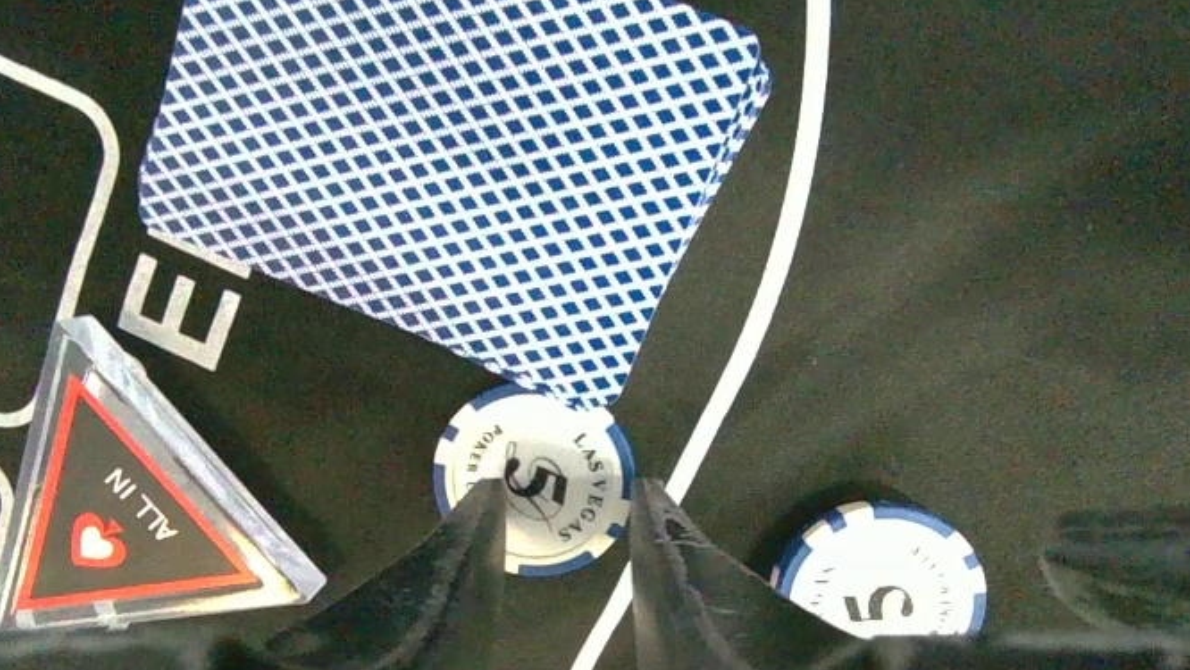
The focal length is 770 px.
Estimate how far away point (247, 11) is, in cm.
12.2
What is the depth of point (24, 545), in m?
0.156
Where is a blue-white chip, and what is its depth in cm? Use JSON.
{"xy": [878, 567], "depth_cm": 14.7}
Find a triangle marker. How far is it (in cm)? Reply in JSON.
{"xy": [147, 542], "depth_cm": 15.3}
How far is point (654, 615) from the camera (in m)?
0.098
